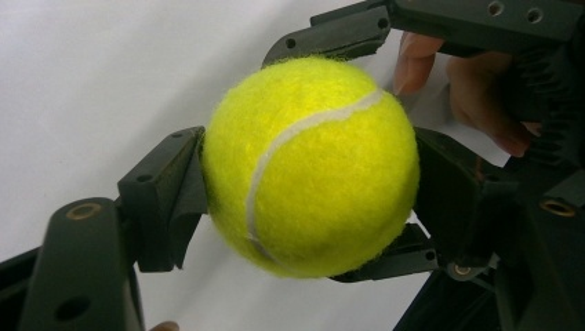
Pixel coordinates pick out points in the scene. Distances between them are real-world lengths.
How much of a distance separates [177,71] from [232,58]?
29 millimetres

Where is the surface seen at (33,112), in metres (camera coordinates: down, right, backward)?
(-0.025, -0.119, -0.137)

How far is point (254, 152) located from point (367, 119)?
0.026 metres

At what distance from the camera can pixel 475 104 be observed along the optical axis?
141mm

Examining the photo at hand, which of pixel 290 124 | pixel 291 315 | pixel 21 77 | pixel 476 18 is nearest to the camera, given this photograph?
pixel 290 124

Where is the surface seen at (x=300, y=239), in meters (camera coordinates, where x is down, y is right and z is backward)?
(0.016, 0.002, -0.064)

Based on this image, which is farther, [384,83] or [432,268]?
[384,83]

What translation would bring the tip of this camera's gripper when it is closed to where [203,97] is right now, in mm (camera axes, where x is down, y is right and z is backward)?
(-31, -51, -47)

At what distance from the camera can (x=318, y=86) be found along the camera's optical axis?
0.066 metres

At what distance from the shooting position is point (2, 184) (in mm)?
136

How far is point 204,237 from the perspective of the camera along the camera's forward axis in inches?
6.26

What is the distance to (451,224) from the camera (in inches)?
3.06

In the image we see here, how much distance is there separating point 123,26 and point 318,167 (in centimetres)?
13.7

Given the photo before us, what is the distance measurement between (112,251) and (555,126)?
13.0 cm

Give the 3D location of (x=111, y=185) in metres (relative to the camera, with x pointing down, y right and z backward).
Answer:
(0.010, -0.089, -0.147)

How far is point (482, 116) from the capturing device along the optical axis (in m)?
0.141

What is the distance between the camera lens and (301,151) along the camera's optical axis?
61 mm

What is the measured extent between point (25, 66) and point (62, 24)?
2.6 cm

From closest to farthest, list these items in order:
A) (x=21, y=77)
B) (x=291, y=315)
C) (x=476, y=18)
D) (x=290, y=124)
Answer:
1. (x=290, y=124)
2. (x=476, y=18)
3. (x=21, y=77)
4. (x=291, y=315)

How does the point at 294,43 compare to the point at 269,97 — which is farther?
the point at 294,43

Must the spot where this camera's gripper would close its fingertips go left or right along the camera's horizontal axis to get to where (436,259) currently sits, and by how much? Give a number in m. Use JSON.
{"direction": "right", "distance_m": 0.044}

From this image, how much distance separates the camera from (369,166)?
6.4 cm

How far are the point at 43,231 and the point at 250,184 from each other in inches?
5.36

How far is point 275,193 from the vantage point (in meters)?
0.064

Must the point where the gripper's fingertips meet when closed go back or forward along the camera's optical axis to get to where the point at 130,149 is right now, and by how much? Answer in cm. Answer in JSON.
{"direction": "forward", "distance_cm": 4.0}

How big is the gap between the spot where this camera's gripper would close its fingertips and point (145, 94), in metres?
0.093

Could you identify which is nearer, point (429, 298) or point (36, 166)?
point (36, 166)
